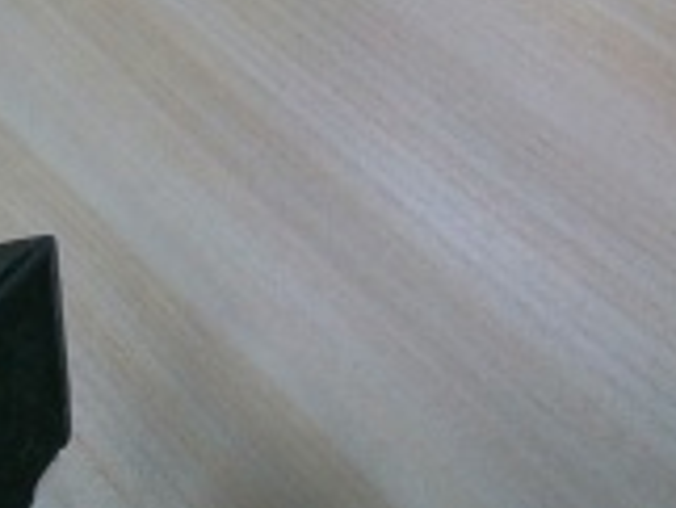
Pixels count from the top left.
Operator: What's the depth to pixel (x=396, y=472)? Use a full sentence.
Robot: The distance from the camera to pixel (x=396, y=472) is 11.9 cm.
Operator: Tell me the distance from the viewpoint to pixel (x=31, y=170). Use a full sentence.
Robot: In this image, the depth of pixel (x=31, y=170) is roughly 14.5 cm.
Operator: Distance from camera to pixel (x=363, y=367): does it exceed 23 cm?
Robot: No.
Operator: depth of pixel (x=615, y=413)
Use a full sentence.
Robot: From the lens, pixel (x=615, y=413) is about 11.9 cm away.
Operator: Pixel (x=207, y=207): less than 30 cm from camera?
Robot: Yes.
